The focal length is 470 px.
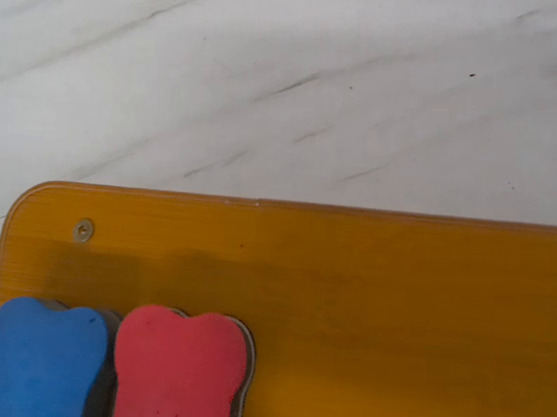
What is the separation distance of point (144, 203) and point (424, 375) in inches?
4.16

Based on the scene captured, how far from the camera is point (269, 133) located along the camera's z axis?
1.051 feet

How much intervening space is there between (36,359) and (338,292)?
9.3 cm

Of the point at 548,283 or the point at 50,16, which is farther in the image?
the point at 50,16

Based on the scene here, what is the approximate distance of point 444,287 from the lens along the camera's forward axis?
0.152 m

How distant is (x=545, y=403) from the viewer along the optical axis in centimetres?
14.4

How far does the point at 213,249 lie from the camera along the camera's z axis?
0.525 feet

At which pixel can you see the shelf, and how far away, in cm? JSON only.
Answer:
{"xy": [544, 389], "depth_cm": 14.5}

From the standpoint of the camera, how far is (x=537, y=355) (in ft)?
0.481

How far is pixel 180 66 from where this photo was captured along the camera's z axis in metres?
0.335

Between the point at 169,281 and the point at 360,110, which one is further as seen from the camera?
the point at 360,110

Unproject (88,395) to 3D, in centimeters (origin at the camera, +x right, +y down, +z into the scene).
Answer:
(-5.5, 5.0, 13.4)

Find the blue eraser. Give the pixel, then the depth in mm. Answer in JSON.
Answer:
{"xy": [26, 410], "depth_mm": 133}

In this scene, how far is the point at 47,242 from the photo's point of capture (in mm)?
165

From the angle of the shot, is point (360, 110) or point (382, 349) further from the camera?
point (360, 110)

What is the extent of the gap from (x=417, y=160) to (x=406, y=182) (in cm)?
1.5

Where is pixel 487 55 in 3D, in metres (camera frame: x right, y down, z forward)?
(0.139, -0.096, 0.320)

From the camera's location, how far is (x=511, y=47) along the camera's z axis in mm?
320

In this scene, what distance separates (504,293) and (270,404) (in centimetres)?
7.9
